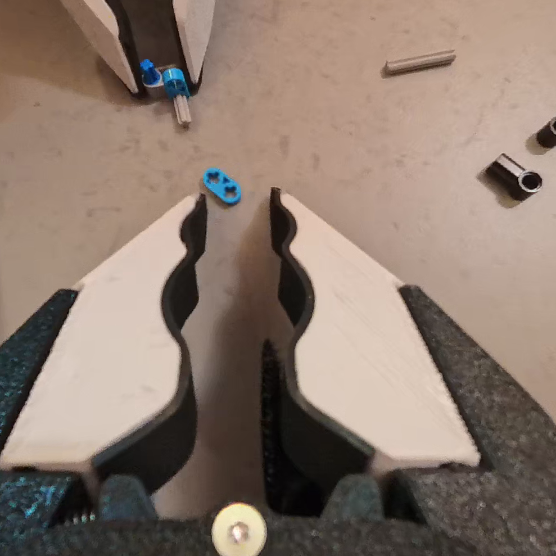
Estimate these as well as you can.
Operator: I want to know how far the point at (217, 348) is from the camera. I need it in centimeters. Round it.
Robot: 15 centimeters
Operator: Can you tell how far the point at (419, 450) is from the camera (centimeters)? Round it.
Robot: 7 centimeters
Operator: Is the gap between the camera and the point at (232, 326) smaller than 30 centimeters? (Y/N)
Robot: Y
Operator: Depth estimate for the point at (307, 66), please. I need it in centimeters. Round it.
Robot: 16 centimeters
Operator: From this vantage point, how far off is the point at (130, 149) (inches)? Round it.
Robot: 6 inches
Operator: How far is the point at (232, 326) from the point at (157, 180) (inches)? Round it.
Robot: 2 inches
